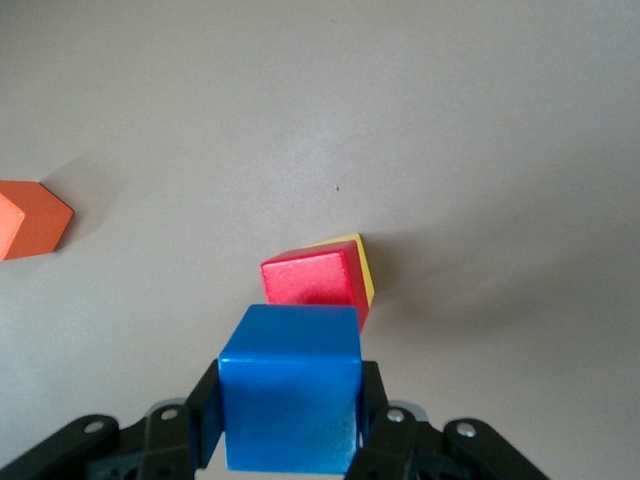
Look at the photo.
camera-to-spot at pixel (185, 226) distance ... 33 cm
est. distance the spot at pixel (239, 331) to the spot at pixel (406, 358) ... 19 cm
range to the spot at pixel (239, 331) ... 15 cm
true distance the spot at pixel (586, 85) to the spot at pixel (258, 175) ... 24 cm
the spot at pixel (586, 85) distance from viewpoint ... 26 cm
the spot at pixel (406, 358) depth value ... 30 cm
range to the spot at pixel (376, 77) ... 28 cm
the spot at pixel (294, 344) observed depth ... 14 cm
